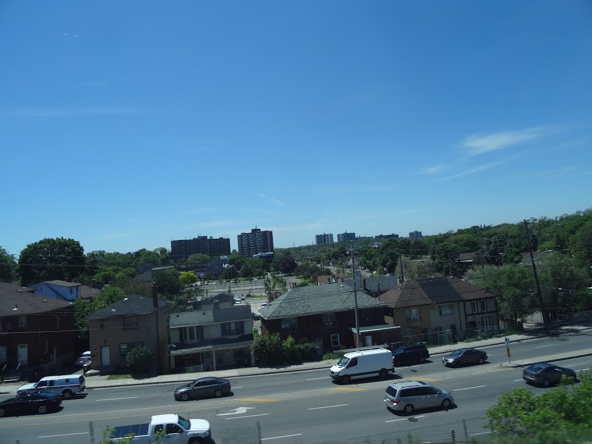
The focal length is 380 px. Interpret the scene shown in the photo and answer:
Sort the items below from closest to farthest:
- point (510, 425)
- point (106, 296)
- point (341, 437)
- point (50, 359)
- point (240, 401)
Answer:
point (510, 425) < point (341, 437) < point (240, 401) < point (50, 359) < point (106, 296)

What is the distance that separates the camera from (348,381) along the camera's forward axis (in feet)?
90.6

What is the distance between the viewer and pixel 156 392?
28406mm

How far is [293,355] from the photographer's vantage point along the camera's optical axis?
3628cm

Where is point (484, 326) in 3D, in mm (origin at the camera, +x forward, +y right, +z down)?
(45906, 22670, 12602)

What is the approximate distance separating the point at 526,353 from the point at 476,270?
31937mm

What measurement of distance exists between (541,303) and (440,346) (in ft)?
45.5

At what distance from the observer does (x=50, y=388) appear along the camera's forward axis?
27047mm

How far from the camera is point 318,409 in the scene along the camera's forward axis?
846 inches

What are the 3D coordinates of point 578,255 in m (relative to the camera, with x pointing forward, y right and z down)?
(71.31, 52.69, 6.31)

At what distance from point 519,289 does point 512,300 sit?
1679mm

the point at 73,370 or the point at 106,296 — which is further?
the point at 106,296

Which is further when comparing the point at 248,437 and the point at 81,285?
the point at 81,285

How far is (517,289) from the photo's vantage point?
44281 millimetres

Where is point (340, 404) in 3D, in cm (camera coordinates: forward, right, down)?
(2217, 260, 1061)

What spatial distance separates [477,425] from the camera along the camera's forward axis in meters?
17.0

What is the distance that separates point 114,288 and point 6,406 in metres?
30.8

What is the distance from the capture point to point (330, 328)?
1581 inches

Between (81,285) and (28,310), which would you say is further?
(81,285)

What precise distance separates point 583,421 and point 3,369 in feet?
141

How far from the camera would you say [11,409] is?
2312 centimetres

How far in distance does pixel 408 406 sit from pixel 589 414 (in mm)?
11126

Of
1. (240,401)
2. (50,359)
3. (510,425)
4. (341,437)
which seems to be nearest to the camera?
(510,425)
